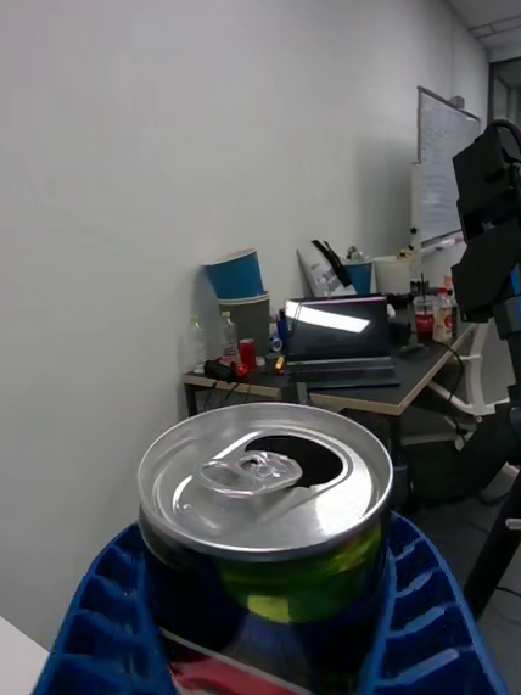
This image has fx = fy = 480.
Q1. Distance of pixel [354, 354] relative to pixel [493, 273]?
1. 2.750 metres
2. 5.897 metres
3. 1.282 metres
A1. 3.

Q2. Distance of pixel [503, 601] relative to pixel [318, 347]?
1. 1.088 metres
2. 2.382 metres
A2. 1.

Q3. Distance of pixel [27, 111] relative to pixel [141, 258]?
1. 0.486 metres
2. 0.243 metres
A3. 1.

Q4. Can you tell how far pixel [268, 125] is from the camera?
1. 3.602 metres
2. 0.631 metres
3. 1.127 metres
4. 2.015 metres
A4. 4.

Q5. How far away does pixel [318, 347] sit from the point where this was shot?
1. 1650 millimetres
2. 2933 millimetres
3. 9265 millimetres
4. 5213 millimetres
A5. 1.

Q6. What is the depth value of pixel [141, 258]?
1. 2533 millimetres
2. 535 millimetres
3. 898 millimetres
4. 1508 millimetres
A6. 4.

